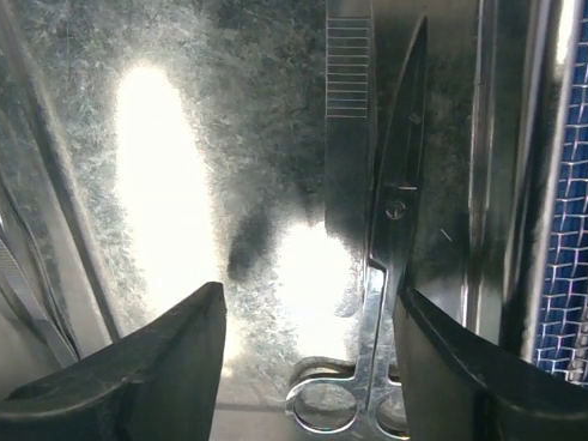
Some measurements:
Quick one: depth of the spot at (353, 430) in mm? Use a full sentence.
The distance from the camera to the spot at (353, 430) is 185 millimetres.
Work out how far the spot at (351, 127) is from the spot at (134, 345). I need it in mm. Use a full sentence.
The distance separating the spot at (351, 127) and the spot at (134, 345) is roughly 72 millimetres.
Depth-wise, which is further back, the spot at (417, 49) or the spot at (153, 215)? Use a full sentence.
Of the spot at (417, 49) and the spot at (153, 215), the one farther from the camera is the spot at (153, 215).
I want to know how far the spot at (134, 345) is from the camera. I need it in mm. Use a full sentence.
The camera is separated from the spot at (134, 345) by 98 millimetres.
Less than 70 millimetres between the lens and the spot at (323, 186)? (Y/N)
N
